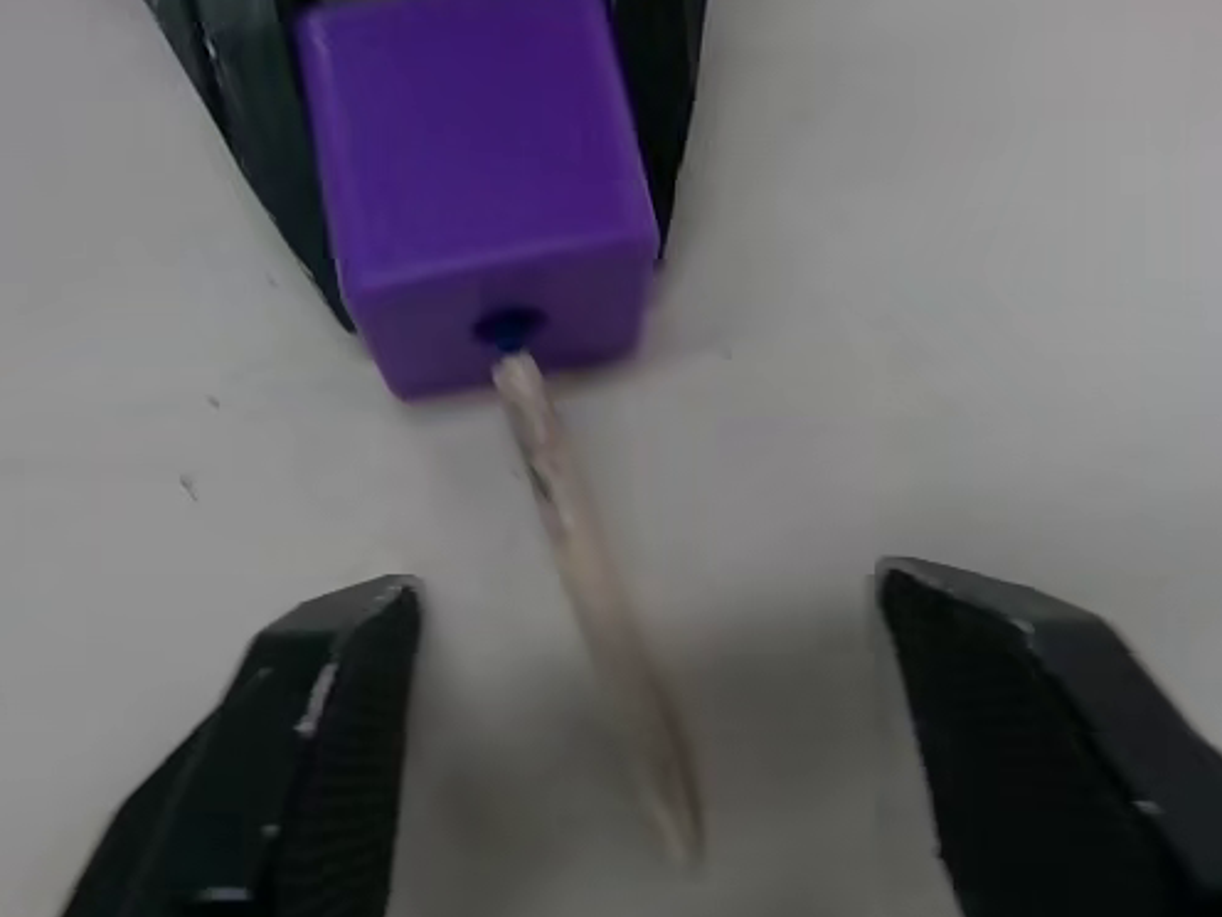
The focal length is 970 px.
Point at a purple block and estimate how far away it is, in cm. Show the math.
Position in the image: (479, 158)
Opposite edges: (326, 211), (638, 152)
Size in the image = √((638 - 326)² + (211 - 152)²) = 318 px
Physical size ≈ 2.9 cm
Depth = focal length × physical size / size in the image = 970 × 2.9 / 318 = 8.8 cm
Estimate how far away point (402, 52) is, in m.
0.09
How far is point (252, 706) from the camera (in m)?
0.07
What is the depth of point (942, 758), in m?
0.09
